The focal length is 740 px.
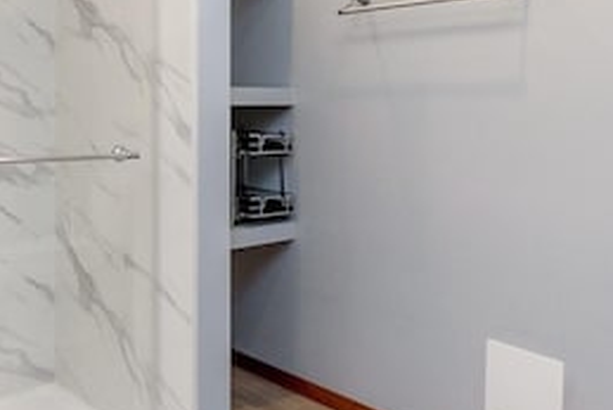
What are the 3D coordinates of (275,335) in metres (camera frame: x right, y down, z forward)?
(-0.13, 0.50, 2.94)

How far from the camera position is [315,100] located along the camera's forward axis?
2681mm

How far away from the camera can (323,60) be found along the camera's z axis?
8.64 feet

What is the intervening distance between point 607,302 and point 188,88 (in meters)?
1.24

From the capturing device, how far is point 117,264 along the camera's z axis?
2.29 meters

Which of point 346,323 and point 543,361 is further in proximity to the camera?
point 346,323

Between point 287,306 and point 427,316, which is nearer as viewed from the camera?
point 427,316

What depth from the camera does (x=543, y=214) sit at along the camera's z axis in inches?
83.3

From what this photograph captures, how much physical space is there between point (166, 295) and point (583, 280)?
1142 mm

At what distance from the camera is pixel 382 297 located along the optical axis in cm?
254

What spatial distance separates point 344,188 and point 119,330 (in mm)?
904

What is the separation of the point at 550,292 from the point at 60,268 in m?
1.51

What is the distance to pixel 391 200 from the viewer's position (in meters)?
2.48

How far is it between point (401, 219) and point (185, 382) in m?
0.87

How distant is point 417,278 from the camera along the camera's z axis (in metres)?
2.43

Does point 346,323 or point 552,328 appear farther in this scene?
point 346,323

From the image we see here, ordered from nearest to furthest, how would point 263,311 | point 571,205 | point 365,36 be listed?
point 571,205, point 365,36, point 263,311

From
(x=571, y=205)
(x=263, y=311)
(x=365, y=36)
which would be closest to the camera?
(x=571, y=205)

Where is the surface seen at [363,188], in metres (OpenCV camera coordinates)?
(0.18, -0.06, 2.55)

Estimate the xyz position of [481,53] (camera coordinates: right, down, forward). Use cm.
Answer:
(50, -45, 220)

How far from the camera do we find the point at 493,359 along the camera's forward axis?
2253 millimetres

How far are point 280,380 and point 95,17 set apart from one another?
5.08ft

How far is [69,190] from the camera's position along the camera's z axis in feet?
7.46
